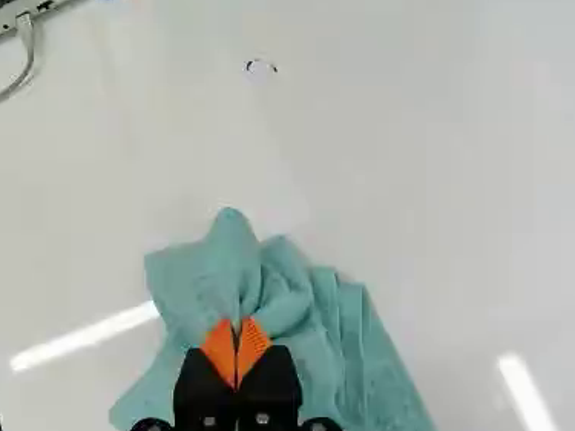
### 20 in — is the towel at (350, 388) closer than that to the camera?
yes

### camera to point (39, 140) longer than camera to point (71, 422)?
yes

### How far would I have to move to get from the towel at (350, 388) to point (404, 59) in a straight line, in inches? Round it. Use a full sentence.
A straight line from the towel at (350, 388) to point (404, 59) would be 10 in long.

